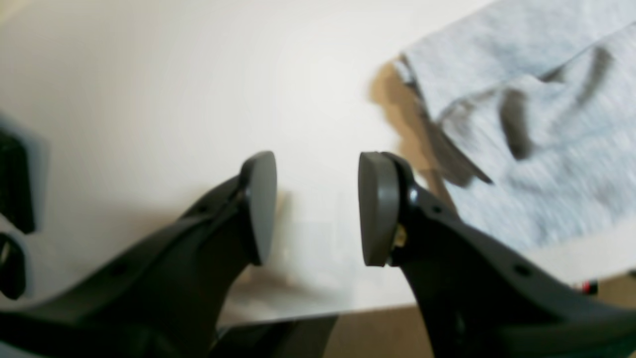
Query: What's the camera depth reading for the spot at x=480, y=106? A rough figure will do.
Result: From the look of it, the spot at x=480, y=106 is 13 centimetres from the camera.
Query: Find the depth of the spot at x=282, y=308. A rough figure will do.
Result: Looking through the camera, the spot at x=282, y=308 is about 25 centimetres away.
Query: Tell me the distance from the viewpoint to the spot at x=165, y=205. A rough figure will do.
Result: From the viewpoint of this photo, the spot at x=165, y=205 is 27 centimetres away.
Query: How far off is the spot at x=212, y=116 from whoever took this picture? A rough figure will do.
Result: The photo places the spot at x=212, y=116 at a depth of 23 centimetres.
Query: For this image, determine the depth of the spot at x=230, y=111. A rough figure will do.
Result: The camera depth at the spot at x=230, y=111 is 22 centimetres.
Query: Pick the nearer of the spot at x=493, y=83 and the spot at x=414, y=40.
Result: Out of the spot at x=493, y=83 and the spot at x=414, y=40, closest to the camera is the spot at x=493, y=83.
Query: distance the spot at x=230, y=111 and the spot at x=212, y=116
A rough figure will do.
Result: The distance from the spot at x=230, y=111 to the spot at x=212, y=116 is 2 centimetres.
